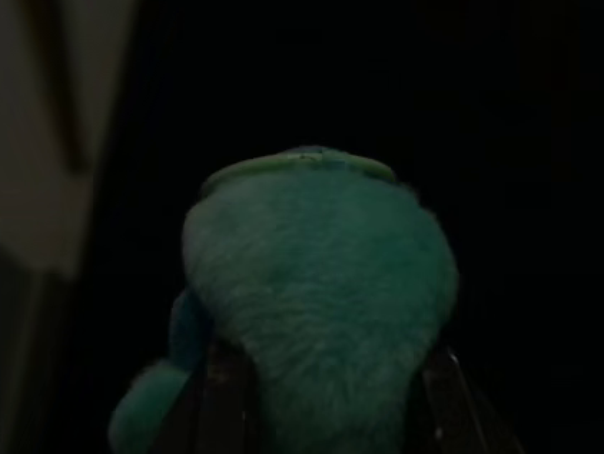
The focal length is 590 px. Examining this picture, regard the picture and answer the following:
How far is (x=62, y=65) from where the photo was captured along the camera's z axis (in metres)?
0.622

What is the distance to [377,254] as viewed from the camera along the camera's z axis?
0.091 m

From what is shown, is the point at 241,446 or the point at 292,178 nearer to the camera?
the point at 241,446

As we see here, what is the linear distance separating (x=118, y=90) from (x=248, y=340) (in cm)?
79.2

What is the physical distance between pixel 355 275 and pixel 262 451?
29 millimetres

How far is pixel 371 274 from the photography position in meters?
0.088

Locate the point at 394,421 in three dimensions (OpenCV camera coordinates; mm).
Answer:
(13, 27, 81)

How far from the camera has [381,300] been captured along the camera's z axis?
8.7 cm

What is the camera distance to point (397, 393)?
0.082m

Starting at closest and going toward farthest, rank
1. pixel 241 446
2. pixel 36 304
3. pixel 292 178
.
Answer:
pixel 241 446 < pixel 292 178 < pixel 36 304

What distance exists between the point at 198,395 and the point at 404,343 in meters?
0.031

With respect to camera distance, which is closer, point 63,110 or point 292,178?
point 292,178

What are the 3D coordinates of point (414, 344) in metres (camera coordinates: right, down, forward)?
(0.017, 0.017, 0.086)

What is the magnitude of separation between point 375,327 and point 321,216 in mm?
20

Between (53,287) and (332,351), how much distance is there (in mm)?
671

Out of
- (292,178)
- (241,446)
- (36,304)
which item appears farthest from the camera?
(36,304)

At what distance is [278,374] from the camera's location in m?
0.082

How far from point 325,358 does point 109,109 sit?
792mm

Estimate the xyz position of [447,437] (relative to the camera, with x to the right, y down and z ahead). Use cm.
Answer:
(1.9, 2.7, 7.5)

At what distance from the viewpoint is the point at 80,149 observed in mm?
774

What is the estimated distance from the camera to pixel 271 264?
89 millimetres

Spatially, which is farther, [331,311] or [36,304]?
[36,304]

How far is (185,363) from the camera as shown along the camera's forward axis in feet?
0.350
